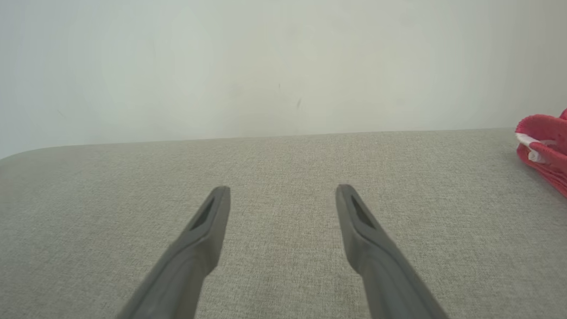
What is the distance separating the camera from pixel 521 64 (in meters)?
0.406

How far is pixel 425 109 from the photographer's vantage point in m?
0.467

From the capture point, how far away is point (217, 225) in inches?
3.55

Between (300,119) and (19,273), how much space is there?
17.34 inches

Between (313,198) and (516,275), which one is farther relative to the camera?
(313,198)

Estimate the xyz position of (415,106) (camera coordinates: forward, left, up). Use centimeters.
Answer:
(46.9, -23.3, 9.3)

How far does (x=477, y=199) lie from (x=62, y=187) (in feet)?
1.392

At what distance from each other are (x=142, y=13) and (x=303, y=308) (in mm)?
564

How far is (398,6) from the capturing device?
414 millimetres

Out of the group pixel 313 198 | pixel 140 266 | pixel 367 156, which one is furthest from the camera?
pixel 367 156

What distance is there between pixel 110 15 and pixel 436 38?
57.0 cm

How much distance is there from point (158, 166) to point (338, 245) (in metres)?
0.247

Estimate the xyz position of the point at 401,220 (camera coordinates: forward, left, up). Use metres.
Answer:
(0.188, -0.087, -0.044)

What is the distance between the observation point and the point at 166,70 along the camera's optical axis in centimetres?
54.1

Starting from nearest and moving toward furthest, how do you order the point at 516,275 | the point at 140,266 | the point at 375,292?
the point at 375,292
the point at 516,275
the point at 140,266

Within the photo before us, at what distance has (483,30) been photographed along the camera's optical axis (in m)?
0.401

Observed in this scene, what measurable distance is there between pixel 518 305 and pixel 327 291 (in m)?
0.101

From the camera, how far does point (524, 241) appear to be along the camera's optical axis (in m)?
0.157

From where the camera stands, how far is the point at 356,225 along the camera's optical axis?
88 mm

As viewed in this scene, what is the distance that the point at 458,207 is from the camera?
192 mm

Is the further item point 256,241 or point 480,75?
point 480,75

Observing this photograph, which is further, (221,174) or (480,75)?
(480,75)

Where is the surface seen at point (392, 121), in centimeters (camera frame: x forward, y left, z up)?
(48.8, -20.1, 7.0)
